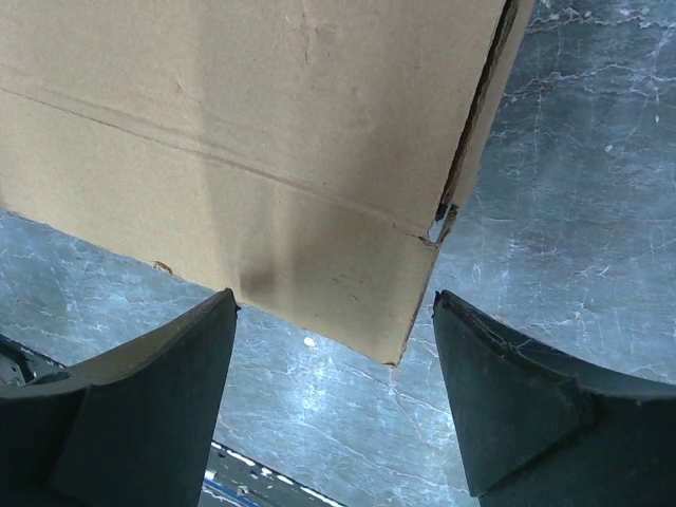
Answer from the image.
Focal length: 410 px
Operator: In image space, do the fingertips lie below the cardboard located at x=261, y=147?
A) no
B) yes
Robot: B
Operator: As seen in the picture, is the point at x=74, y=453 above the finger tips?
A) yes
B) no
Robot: B
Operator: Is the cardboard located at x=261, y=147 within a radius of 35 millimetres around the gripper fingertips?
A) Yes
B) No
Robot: B
